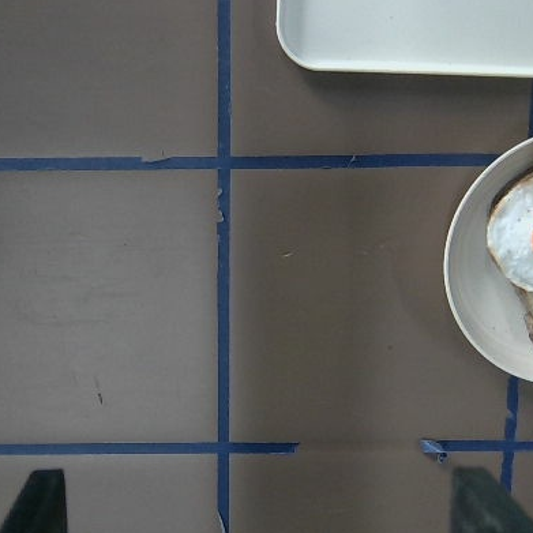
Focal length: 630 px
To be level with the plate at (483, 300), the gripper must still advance 34.4 cm.
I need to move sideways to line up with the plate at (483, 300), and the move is 21.1 cm right.
